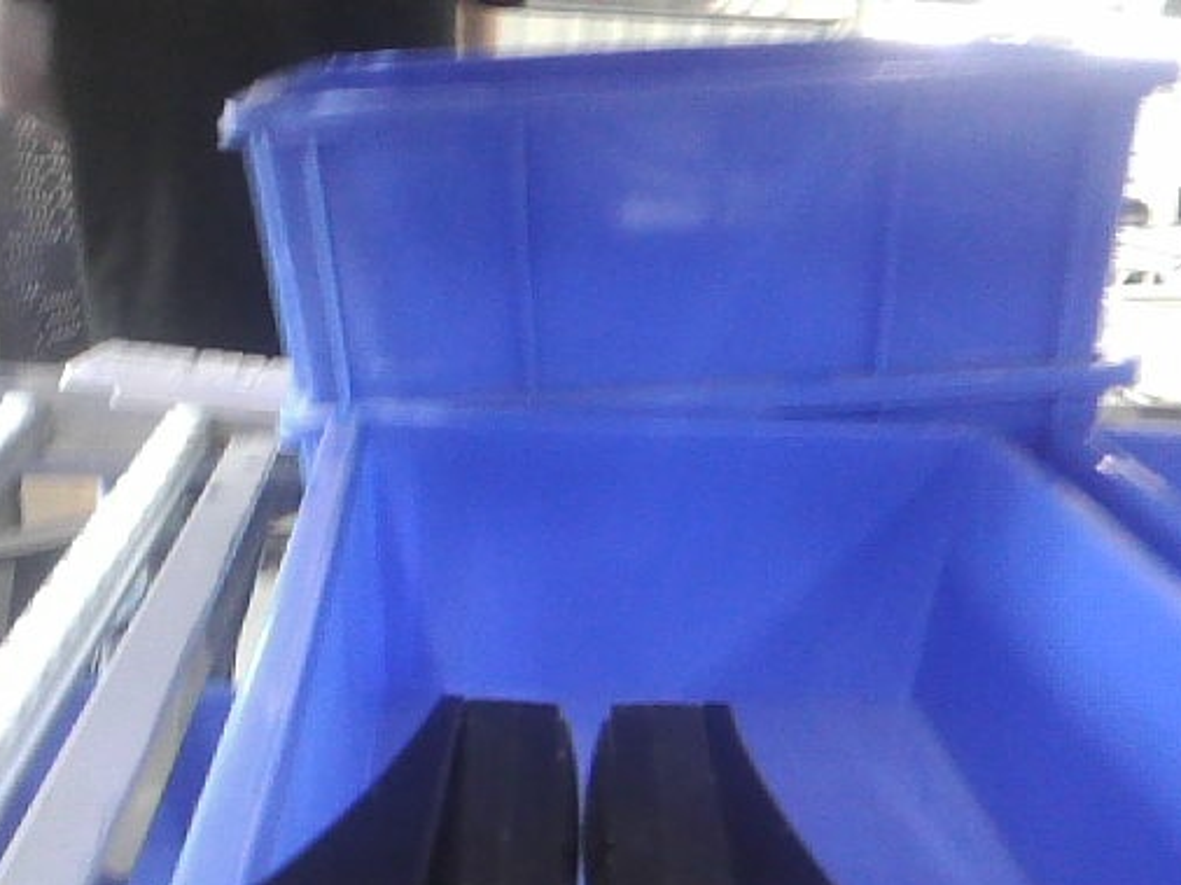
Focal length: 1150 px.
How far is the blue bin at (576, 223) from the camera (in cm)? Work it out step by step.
Real size ≈ 42.6 cm
Edge pixels: (266, 234), (1117, 204)
Apparent size = √((1117 - 266)² + (234 - 204)²) = 852 px
Distance from the camera = focal length × real size / apparent size = 1150 × 42.6 / 852 = 57.5 cm
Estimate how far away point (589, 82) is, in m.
0.544
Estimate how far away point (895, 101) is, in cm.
55.5
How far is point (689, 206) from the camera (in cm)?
56.9
